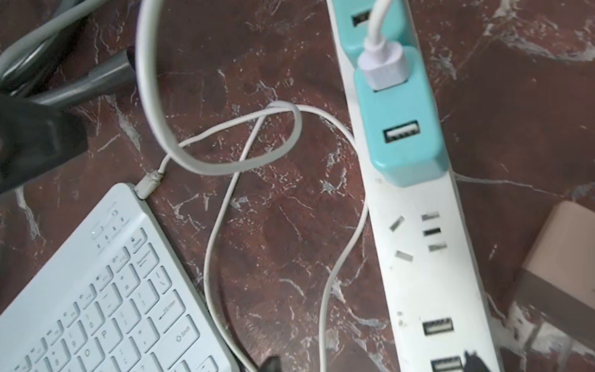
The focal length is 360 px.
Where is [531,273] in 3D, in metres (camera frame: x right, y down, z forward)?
(0.094, 0.033, 0.133)

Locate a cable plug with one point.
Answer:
(147, 184)

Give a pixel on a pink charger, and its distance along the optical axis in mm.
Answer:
(589, 280), 122 mm

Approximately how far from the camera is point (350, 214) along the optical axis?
0.653 ft

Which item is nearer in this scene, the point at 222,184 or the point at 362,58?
the point at 362,58

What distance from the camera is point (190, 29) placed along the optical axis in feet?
0.89

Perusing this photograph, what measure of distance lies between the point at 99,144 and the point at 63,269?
8.2cm

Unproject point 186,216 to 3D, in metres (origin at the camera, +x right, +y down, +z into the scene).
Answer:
(-0.067, 0.017, 0.251)

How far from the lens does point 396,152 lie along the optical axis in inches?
4.74

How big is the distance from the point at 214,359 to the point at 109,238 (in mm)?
107

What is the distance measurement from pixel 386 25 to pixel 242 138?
0.13 metres

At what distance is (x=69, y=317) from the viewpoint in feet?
0.91

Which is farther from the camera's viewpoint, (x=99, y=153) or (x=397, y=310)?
(x=99, y=153)

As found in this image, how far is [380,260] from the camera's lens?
164 millimetres

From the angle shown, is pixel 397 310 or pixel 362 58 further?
pixel 397 310

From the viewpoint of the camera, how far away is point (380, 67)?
0.11 metres

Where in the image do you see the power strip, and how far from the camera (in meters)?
(427, 274), 0.153 meters

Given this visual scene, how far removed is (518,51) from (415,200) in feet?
0.30

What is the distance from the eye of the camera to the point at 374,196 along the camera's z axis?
168 mm

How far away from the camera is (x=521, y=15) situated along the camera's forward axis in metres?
0.17
